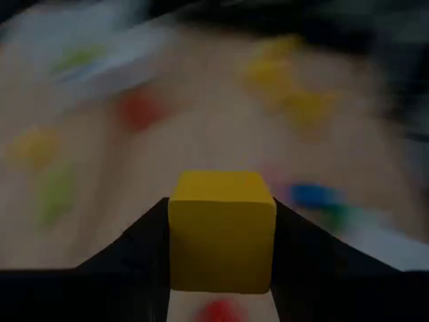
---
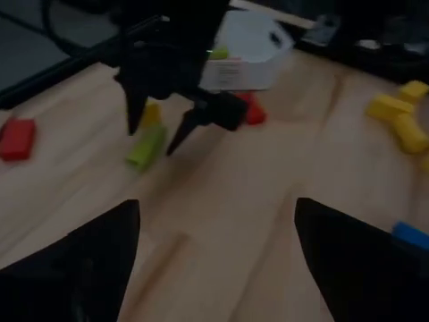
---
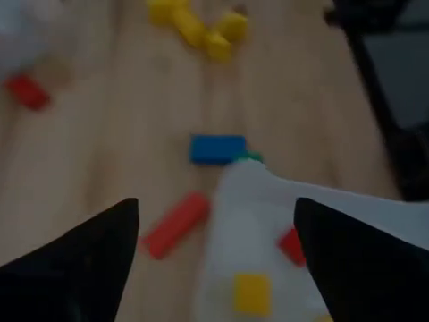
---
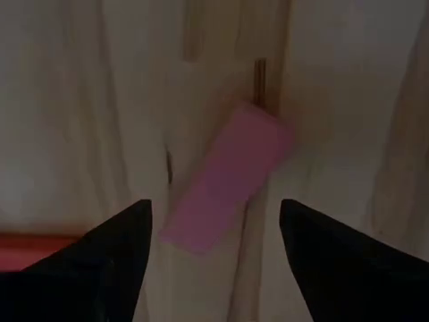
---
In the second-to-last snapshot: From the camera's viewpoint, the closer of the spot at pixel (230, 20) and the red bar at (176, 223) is the red bar at (176, 223).
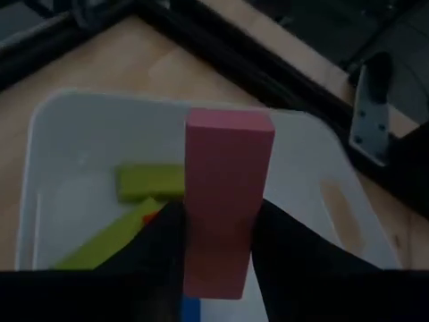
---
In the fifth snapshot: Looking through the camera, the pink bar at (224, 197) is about 9.0 cm away.
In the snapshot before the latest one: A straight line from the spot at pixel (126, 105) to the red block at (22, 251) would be 11.4 cm long.
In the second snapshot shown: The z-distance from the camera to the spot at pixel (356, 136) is 46.0 cm.
